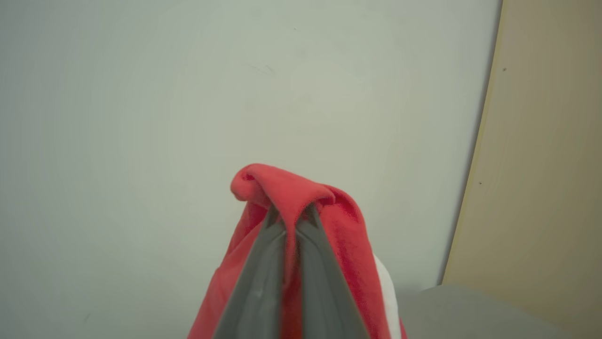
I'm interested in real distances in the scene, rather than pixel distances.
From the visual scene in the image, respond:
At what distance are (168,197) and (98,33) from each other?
25.4 cm

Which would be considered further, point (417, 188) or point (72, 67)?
point (417, 188)

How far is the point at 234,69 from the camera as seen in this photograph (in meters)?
0.393

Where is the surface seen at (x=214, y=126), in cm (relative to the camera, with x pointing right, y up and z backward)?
(-15.2, 10.5, -40.0)

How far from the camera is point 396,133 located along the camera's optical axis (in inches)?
23.72

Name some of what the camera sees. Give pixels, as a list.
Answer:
- red garment (282,186)

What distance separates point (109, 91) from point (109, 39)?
71mm

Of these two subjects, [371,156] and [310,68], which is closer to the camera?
[310,68]

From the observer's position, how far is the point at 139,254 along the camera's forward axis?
1.282 ft

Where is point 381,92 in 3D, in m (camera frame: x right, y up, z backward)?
(0.191, 0.226, -0.551)

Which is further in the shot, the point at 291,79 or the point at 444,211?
the point at 444,211

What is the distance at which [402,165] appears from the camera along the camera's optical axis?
0.636 meters

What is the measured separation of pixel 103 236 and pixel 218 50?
1.164 feet

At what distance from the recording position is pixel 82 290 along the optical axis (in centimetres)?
35.9

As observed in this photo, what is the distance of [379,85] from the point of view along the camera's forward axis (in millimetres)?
543

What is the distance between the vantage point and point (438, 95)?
0.639 meters

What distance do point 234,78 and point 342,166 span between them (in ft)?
0.950

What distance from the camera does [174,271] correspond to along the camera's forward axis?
425 millimetres
